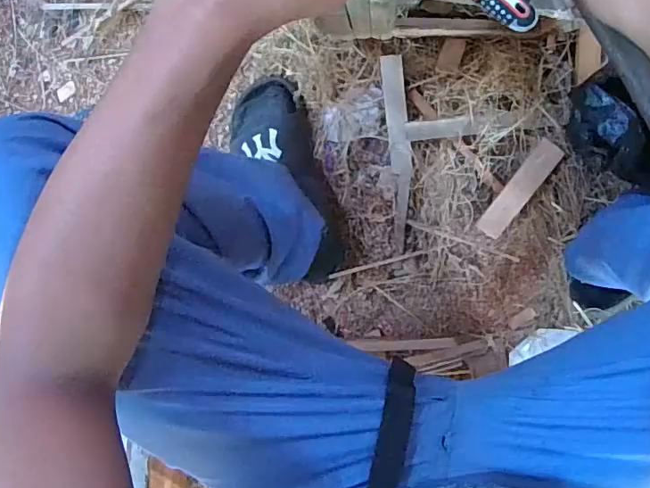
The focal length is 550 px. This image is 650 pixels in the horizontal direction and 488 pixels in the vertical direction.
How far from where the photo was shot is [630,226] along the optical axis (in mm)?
546

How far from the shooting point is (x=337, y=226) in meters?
0.744

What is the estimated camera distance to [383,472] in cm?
40.3

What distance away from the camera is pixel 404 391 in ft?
1.453

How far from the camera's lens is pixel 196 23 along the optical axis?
0.223m

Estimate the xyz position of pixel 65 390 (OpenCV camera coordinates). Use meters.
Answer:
(-0.142, 0.083, 0.270)

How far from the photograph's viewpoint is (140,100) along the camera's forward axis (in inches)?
9.24

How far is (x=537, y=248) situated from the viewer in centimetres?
72.6

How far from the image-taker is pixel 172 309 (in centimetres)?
37.6

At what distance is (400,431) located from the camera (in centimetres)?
42.1
